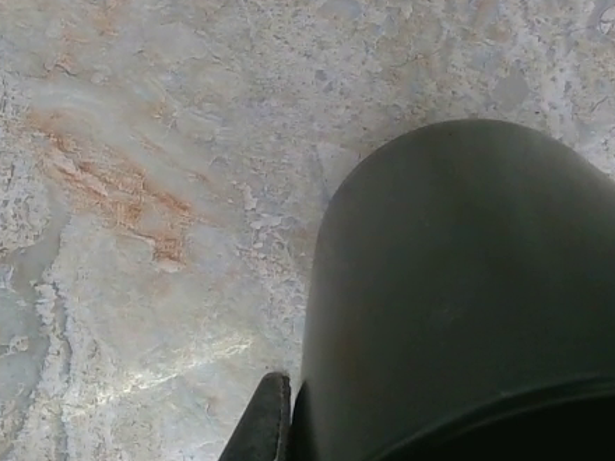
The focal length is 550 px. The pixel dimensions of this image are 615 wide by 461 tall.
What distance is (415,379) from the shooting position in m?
0.066

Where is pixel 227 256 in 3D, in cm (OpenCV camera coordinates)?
(-2.3, 0.7, 15.7)

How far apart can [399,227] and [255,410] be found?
38 mm

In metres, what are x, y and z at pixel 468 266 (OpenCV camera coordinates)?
(0.022, 0.005, 0.076)

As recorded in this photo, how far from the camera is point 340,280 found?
0.318ft

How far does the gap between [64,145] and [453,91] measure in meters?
0.109

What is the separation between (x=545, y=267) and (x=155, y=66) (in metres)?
0.114

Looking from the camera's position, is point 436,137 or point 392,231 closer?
point 392,231

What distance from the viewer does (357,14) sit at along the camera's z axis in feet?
0.479

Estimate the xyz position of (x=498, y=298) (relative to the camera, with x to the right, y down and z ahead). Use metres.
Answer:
(0.024, 0.008, 0.069)

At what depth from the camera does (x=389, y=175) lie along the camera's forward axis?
119 mm

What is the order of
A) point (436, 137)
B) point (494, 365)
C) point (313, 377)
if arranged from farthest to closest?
point (436, 137) > point (313, 377) > point (494, 365)

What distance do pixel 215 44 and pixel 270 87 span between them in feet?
0.061

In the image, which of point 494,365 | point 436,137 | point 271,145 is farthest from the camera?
point 271,145

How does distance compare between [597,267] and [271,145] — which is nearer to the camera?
[597,267]

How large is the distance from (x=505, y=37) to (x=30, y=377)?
167 millimetres

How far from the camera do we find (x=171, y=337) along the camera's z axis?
0.525 ft

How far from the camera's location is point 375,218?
104 mm

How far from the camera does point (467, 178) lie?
99 millimetres

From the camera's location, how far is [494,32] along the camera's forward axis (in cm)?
14.9

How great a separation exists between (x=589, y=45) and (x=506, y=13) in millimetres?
26

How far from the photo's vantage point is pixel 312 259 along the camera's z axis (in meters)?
0.158
